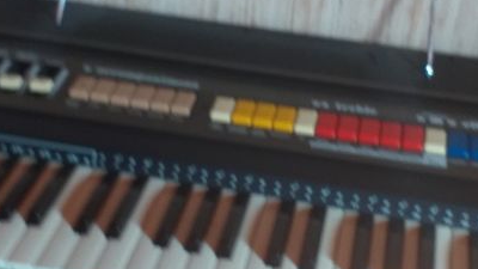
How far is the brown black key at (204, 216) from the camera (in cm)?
80.2
